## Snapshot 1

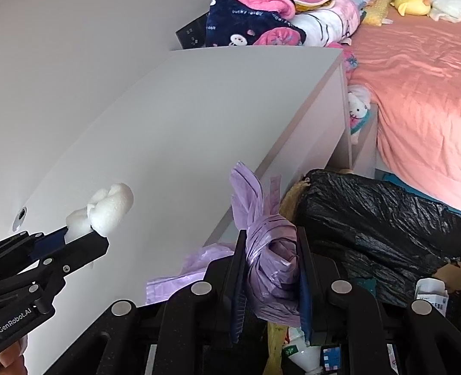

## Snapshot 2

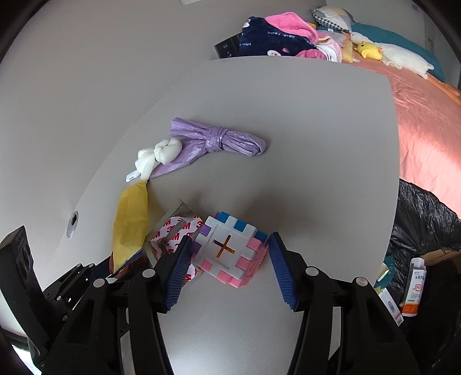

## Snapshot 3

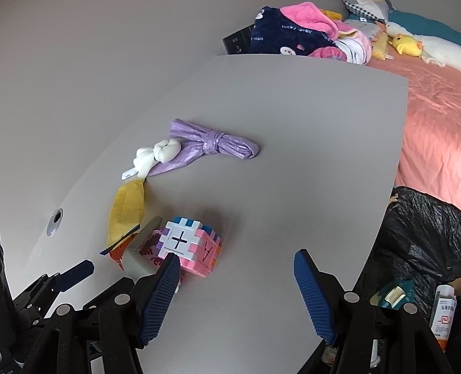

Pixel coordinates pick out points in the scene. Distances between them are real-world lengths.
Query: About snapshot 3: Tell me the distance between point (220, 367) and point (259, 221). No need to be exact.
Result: approx. 14 cm
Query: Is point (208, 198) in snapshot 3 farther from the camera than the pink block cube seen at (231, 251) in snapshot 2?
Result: yes
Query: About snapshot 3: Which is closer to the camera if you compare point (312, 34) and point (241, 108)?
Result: point (241, 108)
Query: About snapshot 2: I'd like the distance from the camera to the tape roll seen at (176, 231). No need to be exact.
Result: approx. 16 cm
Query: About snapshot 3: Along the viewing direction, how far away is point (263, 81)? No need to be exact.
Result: approx. 36 cm
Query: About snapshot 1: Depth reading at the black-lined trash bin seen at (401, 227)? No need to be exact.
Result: approx. 29 cm
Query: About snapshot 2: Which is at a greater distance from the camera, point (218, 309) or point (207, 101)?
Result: point (207, 101)
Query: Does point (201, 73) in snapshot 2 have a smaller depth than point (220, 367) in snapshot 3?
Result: no
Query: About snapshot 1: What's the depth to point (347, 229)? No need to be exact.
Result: approx. 38 cm
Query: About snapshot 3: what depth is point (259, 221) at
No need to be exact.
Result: approx. 20 cm
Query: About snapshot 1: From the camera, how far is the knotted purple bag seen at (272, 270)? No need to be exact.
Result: approx. 10 cm
